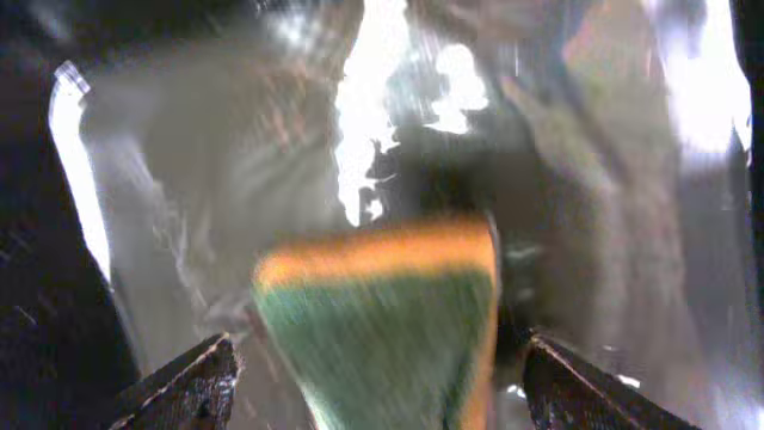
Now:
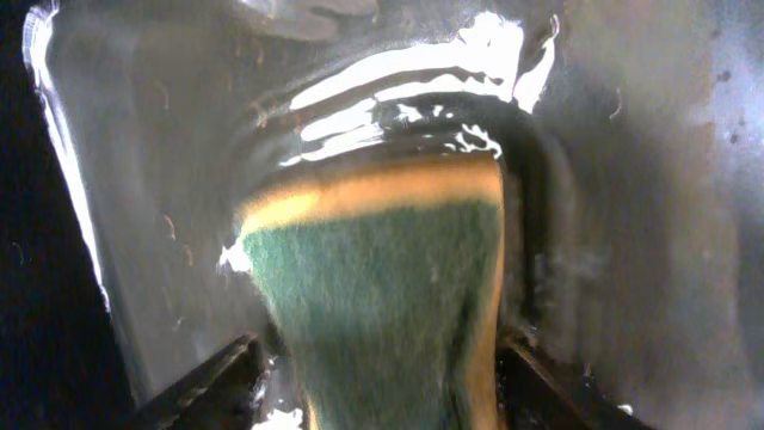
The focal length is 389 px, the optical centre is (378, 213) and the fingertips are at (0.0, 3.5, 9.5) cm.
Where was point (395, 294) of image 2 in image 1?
[398, 356]
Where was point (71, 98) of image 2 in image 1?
[98, 162]
